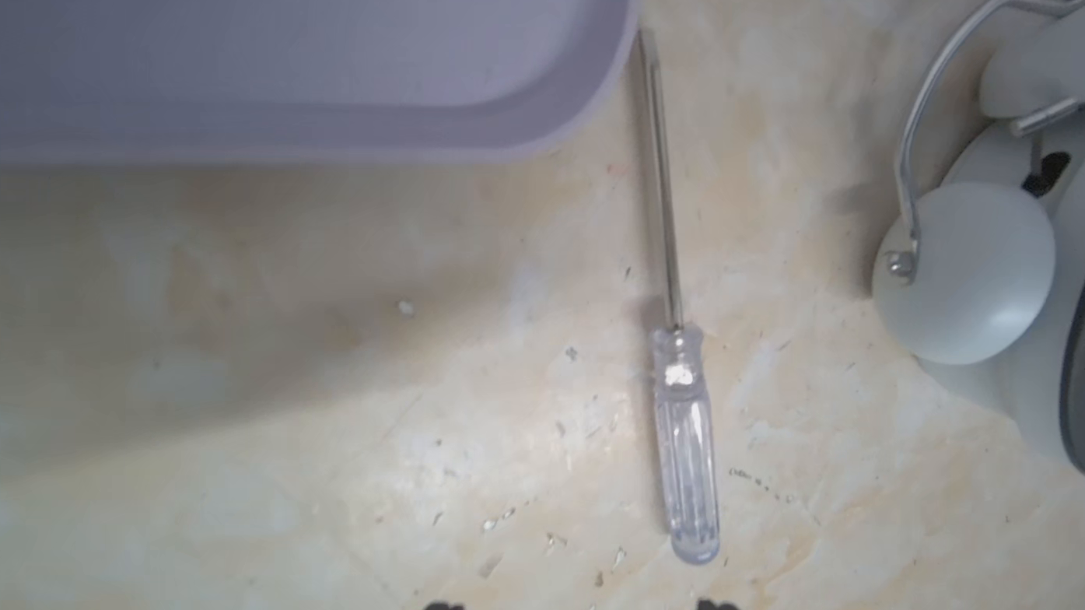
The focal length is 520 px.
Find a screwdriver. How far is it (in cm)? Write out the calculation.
Pixel: (680, 394)
Edge pixels: (654, 38), (694, 563)
Span in the image = √((694 - 654)² + (563 - 38)²) = 527 px
Actual span ≈ 14.9 cm
Distance = focal length × actual span / span in the image = 520 × 14.9 / 527 = 14.7 cm
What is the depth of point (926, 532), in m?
0.229
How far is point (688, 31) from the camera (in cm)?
12.8
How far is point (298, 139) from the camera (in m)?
0.100
